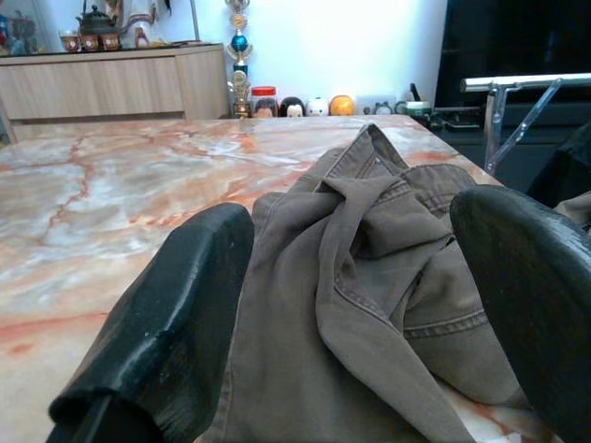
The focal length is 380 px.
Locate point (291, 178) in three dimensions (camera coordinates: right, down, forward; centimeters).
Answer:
(-0.7, -5.6, 48.0)

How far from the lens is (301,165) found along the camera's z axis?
52.8cm

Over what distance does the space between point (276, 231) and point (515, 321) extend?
0.17 metres

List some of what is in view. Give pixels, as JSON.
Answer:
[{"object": "collar", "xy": [370, 183]}]

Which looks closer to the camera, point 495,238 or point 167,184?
point 495,238

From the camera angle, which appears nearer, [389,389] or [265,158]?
[389,389]

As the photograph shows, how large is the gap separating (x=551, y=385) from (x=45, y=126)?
1063 millimetres

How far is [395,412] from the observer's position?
159 mm

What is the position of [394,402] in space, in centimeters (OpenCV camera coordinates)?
(4.0, 7.4, 15.2)

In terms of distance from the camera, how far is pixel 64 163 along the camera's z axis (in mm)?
590

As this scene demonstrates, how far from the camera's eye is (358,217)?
0.653 ft

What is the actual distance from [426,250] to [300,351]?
0.09 m

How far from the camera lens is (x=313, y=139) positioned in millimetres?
656

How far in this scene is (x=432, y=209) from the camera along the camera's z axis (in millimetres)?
233

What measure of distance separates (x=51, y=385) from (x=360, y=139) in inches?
12.58

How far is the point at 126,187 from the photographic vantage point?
0.48 meters

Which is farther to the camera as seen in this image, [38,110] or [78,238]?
[38,110]

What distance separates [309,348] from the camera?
7.65 inches
